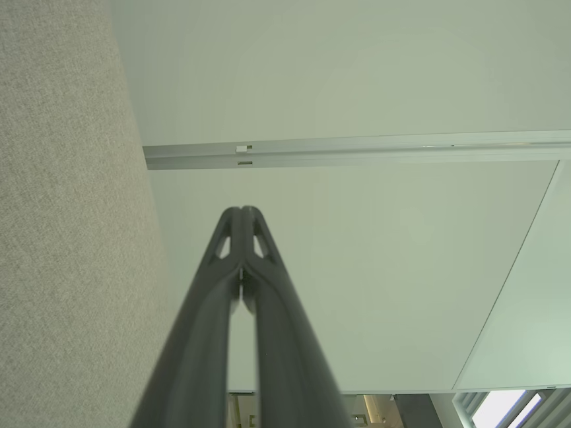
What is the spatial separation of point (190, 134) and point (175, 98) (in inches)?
3.39

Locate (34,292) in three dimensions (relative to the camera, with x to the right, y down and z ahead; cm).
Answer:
(-15.9, 5.1, 18.3)

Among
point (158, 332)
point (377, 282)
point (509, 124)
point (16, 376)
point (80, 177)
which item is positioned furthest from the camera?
point (377, 282)

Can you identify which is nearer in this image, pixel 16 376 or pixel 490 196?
pixel 16 376

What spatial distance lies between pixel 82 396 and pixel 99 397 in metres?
0.028

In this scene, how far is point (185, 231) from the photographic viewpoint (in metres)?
0.854

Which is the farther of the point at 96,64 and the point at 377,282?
the point at 377,282

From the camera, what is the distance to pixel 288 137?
2.361 ft

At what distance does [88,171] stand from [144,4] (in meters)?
0.475

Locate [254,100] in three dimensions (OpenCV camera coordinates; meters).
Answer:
(-0.063, -0.242, 0.668)

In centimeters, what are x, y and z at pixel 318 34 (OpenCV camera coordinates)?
(6.4, -34.2, 60.7)

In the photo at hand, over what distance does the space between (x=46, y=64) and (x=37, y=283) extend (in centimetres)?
15.0

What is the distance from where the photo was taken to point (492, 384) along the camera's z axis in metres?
1.225

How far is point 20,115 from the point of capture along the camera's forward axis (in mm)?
168

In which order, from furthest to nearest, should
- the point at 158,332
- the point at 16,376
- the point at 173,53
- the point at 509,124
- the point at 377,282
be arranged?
the point at 377,282
the point at 509,124
the point at 173,53
the point at 158,332
the point at 16,376

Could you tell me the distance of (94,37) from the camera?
0.863ft

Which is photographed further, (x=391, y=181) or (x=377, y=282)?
(x=377, y=282)

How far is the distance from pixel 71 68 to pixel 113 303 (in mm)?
214

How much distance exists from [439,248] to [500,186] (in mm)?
199

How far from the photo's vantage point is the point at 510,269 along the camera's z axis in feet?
3.142

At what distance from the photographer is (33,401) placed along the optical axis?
182 mm

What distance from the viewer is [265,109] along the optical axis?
68.1 cm

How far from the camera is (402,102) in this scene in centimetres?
69.6
